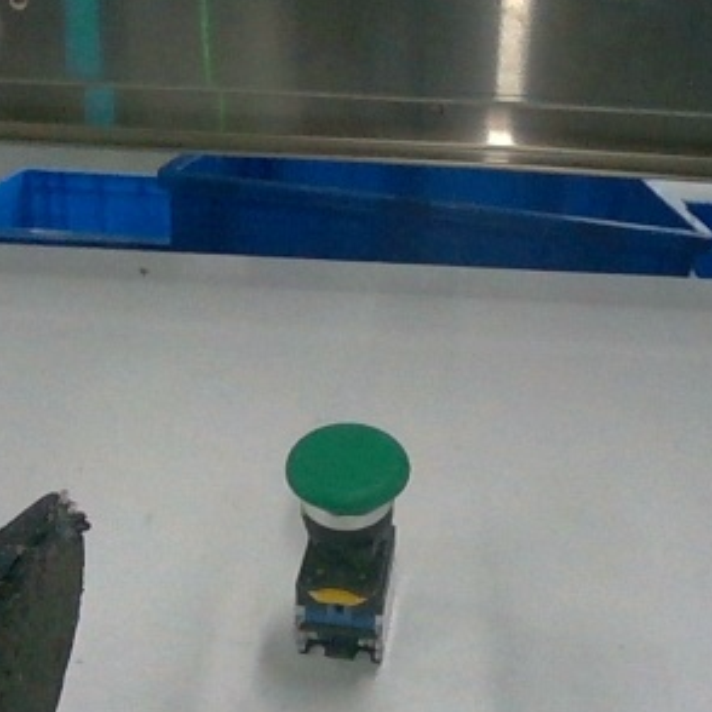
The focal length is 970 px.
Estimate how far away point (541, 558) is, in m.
0.373
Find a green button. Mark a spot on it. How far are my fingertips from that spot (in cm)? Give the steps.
Where the fingertips would meet: at (481, 534), depth ≈ 10.1 cm
Green button: at (347, 534), depth ≈ 29.9 cm
Forward = object depth - fingertip depth = 29.9 - 10.1 = 19.8 cm
Right of the fingertips ≈ -2.4 cm
Down from the fingertips ≈ 4.5 cm
Total distance = √(forward² + right² + down²) = √(19.8² + (-2.4)² + 4.5²) = 20.4 cm
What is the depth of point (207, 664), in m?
0.322
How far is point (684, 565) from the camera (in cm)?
37.3
